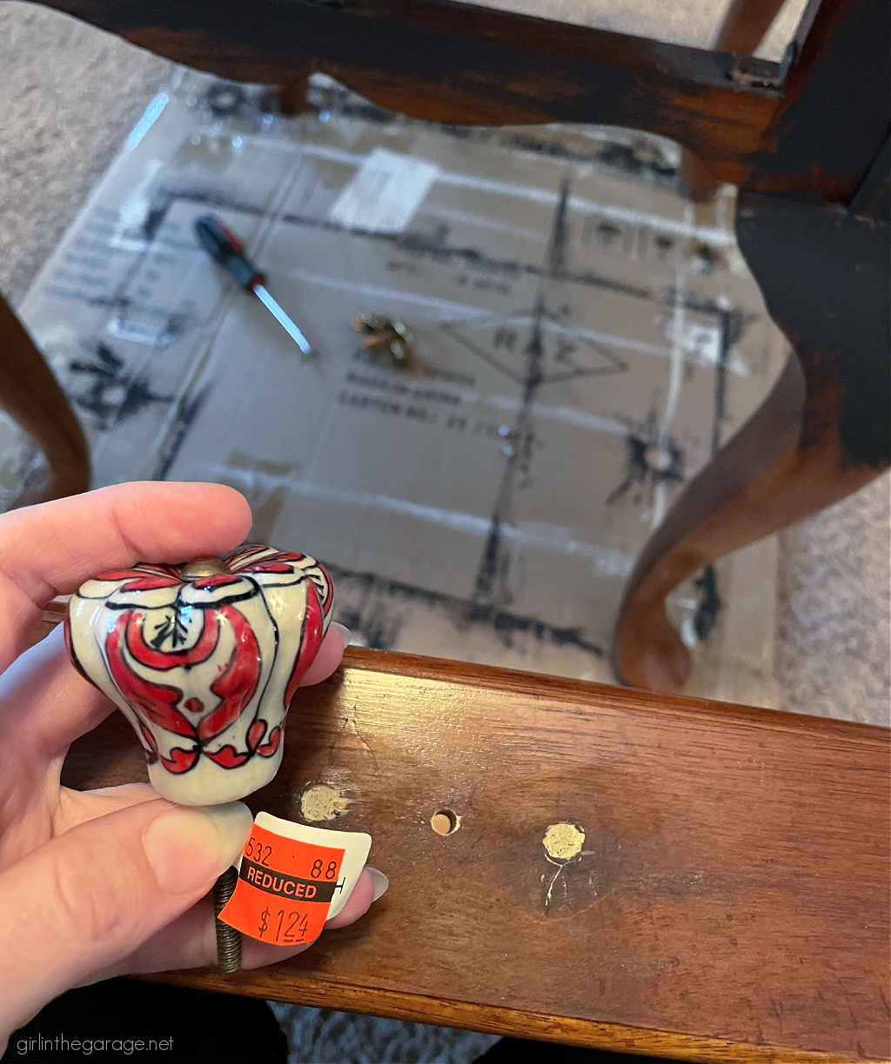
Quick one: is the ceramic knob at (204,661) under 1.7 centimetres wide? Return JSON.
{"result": false}
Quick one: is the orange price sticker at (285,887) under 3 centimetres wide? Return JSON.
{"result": true}
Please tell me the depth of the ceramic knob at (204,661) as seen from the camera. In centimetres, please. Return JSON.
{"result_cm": 15.6}
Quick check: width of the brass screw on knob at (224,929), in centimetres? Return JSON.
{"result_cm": 0.4}
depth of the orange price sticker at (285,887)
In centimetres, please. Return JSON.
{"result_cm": 17.2}
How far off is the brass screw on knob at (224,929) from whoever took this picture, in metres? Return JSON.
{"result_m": 0.171}
